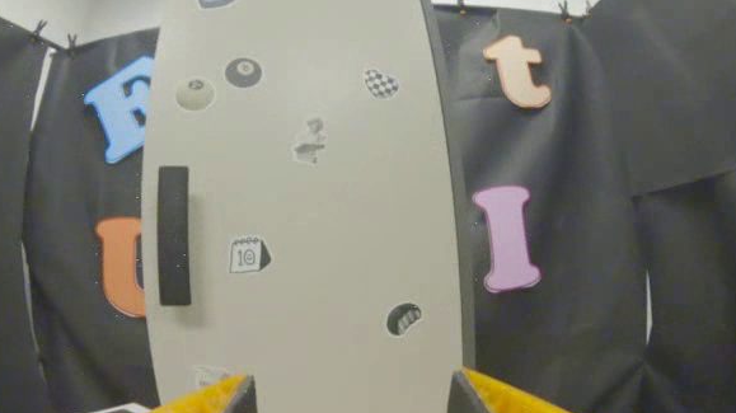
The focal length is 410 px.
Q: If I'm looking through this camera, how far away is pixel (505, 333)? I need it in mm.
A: Approximately 1021 millimetres
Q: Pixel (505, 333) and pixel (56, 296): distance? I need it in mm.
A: Approximately 1267 millimetres
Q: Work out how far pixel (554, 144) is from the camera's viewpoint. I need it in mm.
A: Approximately 1043 millimetres
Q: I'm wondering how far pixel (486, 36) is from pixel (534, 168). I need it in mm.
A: Approximately 499 millimetres
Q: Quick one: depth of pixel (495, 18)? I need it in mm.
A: Approximately 1141 millimetres
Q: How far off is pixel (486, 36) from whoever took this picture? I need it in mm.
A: Approximately 1135 millimetres
